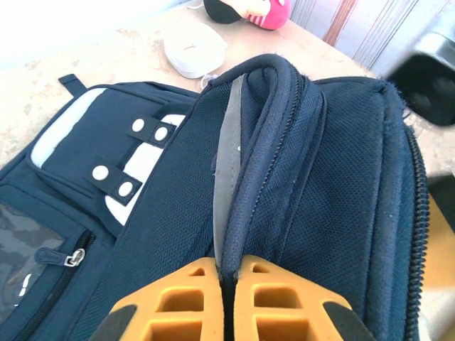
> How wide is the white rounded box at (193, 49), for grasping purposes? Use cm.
Around 10.5cm, I'd say.
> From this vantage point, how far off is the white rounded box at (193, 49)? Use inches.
That's 18.8in.
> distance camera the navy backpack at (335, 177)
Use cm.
It's about 10.1cm away.
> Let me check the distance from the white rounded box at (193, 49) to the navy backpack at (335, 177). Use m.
0.443m or so.
